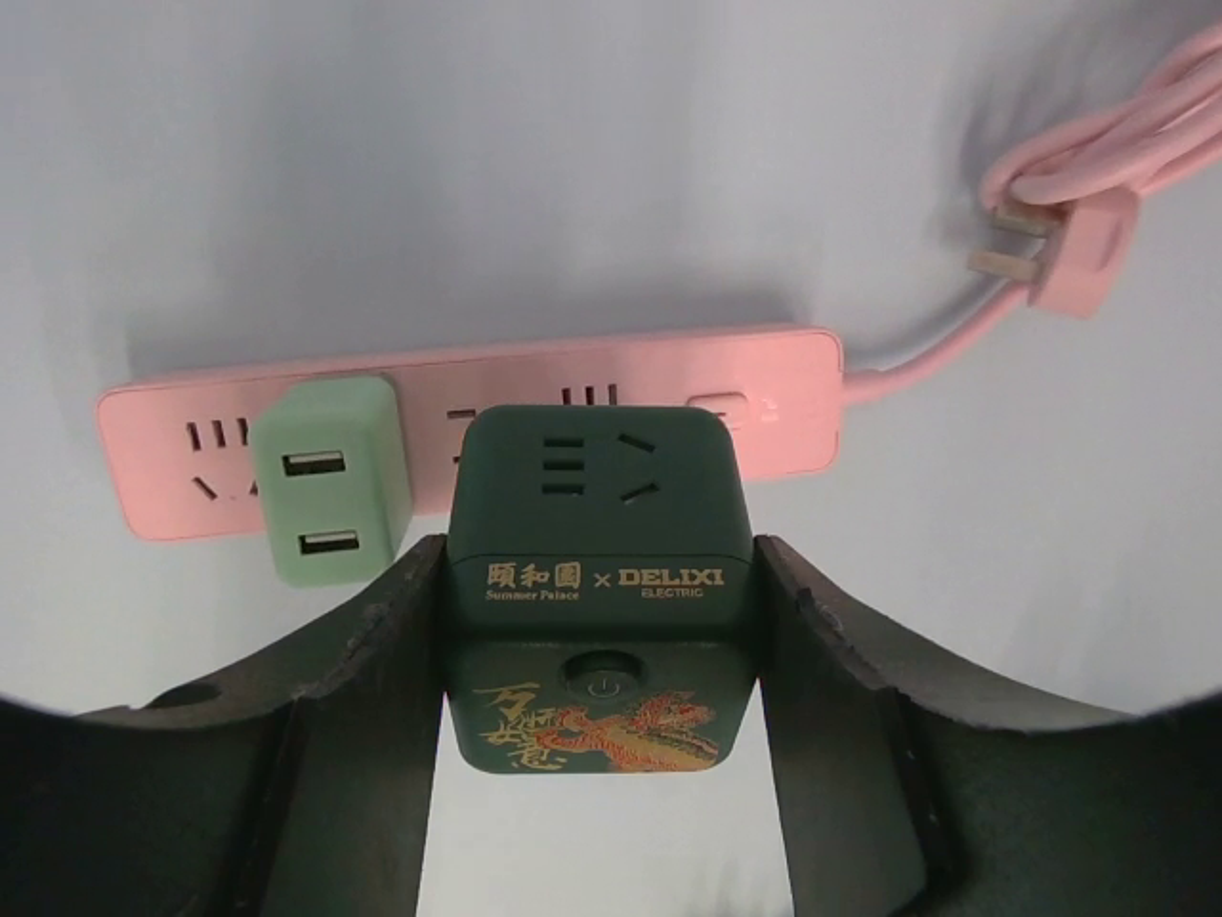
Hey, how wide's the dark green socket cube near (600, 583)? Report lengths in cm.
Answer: 5.0 centimeters
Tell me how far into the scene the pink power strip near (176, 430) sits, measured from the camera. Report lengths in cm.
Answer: 19.2 centimeters
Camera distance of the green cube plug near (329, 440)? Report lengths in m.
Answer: 0.153 meters
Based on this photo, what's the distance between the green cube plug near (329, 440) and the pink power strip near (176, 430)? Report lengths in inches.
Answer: 2.6 inches
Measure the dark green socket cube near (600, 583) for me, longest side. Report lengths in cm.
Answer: 7.0 centimeters
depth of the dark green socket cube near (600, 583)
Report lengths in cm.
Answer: 12.2 centimeters
